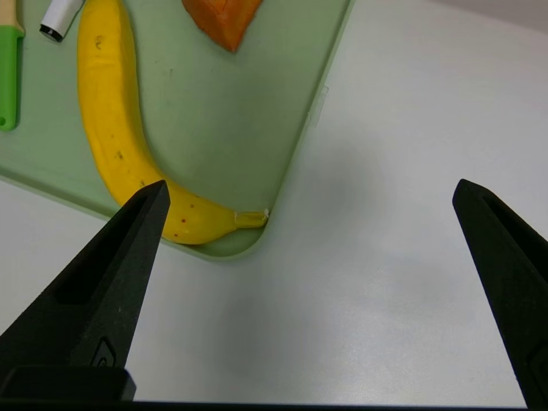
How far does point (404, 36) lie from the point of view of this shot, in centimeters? 26.0 cm
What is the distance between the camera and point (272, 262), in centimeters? 24.9 cm
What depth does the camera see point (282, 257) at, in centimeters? 24.9 cm
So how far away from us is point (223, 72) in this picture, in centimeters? 26.5 cm
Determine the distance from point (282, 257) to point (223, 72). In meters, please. 0.137 m
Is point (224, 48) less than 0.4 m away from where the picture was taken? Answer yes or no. yes
